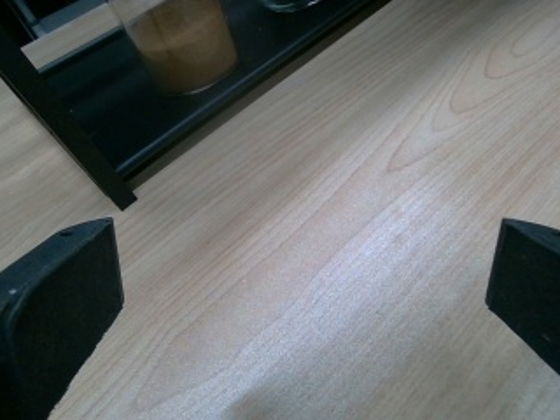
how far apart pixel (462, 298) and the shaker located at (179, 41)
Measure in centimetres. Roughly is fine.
16 cm

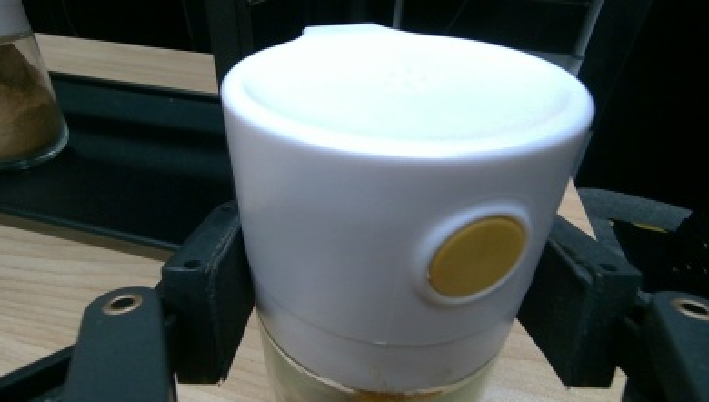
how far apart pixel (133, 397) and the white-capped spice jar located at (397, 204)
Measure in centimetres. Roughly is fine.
4 cm

